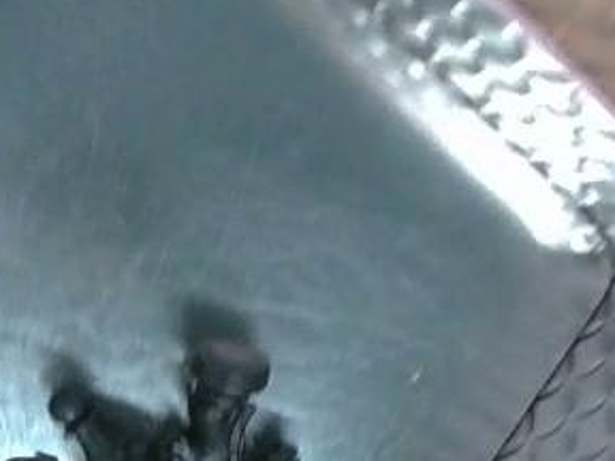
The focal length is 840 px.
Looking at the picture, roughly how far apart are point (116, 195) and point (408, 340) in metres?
0.074

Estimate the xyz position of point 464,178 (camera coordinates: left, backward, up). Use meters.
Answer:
(-0.037, -0.197, 0.013)

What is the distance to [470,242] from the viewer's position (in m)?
0.198

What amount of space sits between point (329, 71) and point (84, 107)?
54 millimetres

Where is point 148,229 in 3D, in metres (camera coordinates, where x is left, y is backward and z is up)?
(0.033, -0.179, 0.000)

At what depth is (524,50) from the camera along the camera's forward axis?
6.17 inches

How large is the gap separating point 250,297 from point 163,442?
3.5cm

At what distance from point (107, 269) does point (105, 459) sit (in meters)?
0.038

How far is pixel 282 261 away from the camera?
187 mm

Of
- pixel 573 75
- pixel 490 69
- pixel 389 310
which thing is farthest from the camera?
pixel 389 310

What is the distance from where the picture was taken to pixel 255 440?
0.186 m

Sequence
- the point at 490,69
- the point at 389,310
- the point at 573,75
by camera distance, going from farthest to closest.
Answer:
the point at 389,310, the point at 490,69, the point at 573,75

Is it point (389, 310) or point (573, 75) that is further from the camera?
point (389, 310)

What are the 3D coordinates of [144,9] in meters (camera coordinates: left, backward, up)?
(0.034, -0.177, 0.047)

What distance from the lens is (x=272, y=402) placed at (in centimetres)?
18.8

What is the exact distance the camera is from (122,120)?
177 millimetres

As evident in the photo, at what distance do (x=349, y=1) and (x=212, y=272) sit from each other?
0.068 m

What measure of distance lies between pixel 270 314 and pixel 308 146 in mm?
38

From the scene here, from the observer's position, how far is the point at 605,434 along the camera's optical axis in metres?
0.175

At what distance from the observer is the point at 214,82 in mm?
182

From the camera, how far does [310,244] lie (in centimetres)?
18.9
